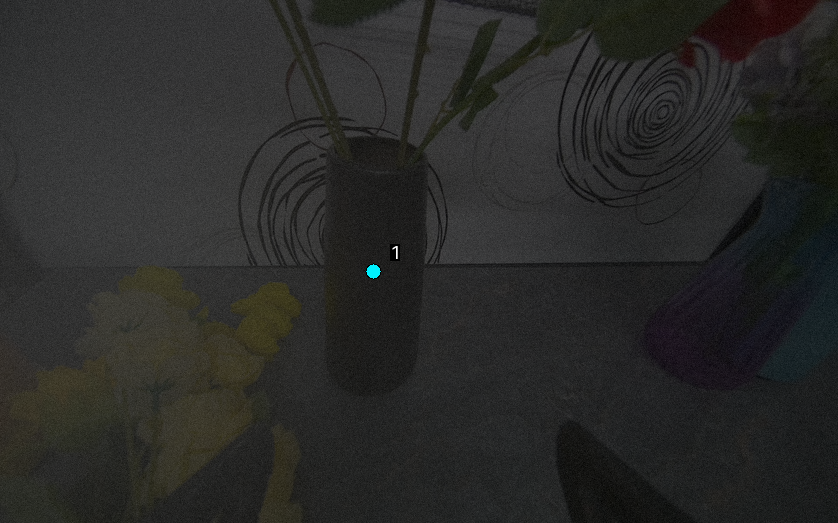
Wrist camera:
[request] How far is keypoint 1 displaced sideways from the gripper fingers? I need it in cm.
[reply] left: 3.1 centimetres
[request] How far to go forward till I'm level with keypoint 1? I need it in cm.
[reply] 12.7 centimetres
